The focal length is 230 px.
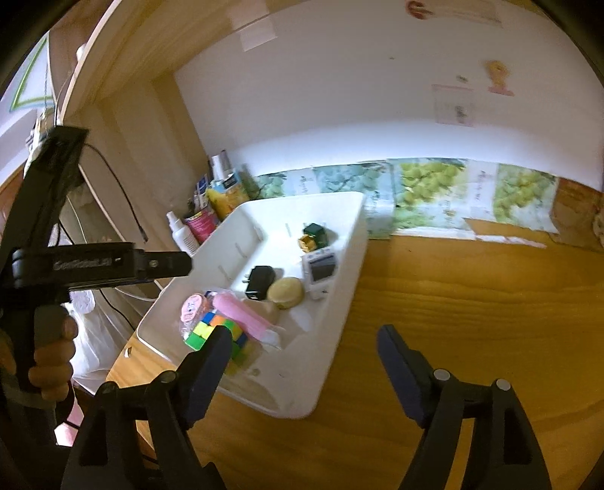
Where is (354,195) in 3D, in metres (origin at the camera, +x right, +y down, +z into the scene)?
(0.073, -0.108, 0.338)

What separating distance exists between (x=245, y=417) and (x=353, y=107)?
0.488 meters

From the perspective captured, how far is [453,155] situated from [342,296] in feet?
1.050

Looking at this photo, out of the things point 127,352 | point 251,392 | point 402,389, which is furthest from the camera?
point 127,352

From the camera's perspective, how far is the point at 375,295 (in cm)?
30.4

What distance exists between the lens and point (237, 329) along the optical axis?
276mm

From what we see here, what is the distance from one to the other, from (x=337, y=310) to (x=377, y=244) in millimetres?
177

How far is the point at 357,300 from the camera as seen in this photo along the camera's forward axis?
0.307 metres

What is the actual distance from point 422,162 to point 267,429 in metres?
0.469

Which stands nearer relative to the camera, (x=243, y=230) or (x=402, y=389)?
(x=402, y=389)

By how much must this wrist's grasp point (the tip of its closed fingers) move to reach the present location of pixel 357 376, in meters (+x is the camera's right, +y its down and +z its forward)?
(0.055, 0.085, 0.103)

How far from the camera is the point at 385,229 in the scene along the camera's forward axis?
15.47 inches

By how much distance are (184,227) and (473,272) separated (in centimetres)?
53.3

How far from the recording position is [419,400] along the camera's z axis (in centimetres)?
6.2

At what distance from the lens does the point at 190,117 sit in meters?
0.432

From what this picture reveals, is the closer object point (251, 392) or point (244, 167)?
point (251, 392)

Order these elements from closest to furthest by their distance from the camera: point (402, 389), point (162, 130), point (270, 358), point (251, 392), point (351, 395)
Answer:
1. point (402, 389)
2. point (351, 395)
3. point (251, 392)
4. point (270, 358)
5. point (162, 130)

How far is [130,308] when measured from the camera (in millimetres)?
439

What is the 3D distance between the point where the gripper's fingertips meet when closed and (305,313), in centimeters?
18.8

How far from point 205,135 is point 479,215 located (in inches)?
24.60

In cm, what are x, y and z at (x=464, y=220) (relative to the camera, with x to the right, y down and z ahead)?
(29.1, -8.4, 34.9)

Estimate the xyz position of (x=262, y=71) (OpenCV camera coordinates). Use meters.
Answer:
(-0.081, -0.366, 0.316)

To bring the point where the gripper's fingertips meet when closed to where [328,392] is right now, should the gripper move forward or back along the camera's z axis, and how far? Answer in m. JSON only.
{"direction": "forward", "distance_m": 0.099}

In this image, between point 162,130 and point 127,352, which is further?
point 162,130

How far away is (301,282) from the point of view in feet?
1.149

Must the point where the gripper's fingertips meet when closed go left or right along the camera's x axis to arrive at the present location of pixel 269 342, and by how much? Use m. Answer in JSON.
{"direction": "left", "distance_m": 0.046}

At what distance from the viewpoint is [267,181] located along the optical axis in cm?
51.2
